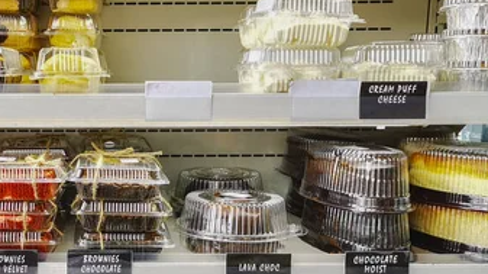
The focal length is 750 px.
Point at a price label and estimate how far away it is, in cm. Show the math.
Location: (258, 271)
Endpoints: (226, 271), (291, 270)
Size in pixels = √((291 − 226)² + (271 − 270)²) = 65 px
Physical size ≈ 9.5 cm
Depth = focal length × physical size ÷ size in pixels = 750 × 9.5 ÷ 65 = 109.6 cm
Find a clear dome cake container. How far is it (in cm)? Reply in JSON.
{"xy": [472, 177], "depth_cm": 114.3}
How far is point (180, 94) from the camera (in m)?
1.07
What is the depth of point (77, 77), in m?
1.20
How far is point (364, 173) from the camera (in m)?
1.16
